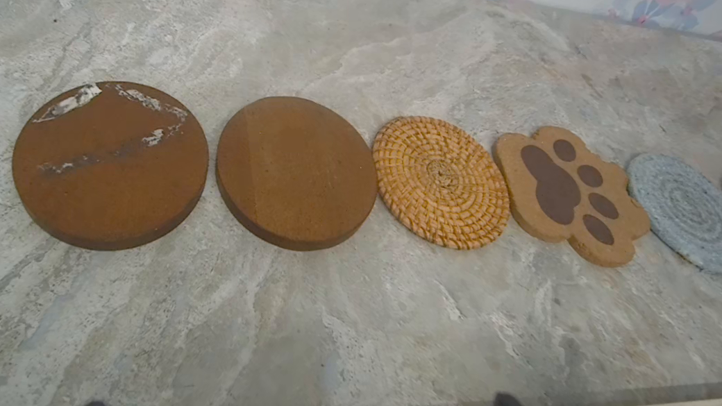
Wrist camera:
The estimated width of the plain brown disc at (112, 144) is 4.2 inches.
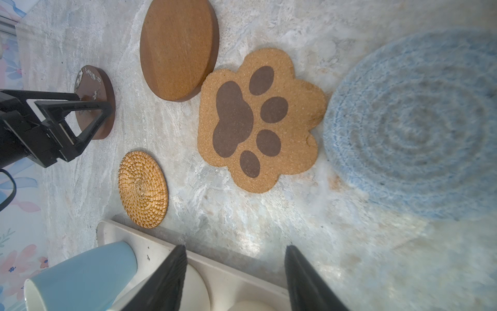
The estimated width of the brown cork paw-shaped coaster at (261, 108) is 5.0 inches.
